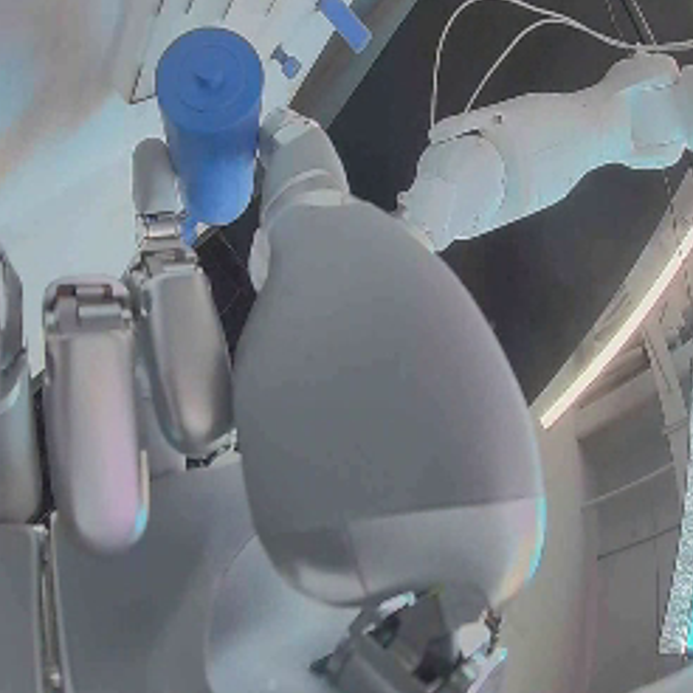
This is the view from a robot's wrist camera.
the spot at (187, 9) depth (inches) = 4.4
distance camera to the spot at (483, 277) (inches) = 41.4
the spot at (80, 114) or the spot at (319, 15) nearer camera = spot at (80, 114)
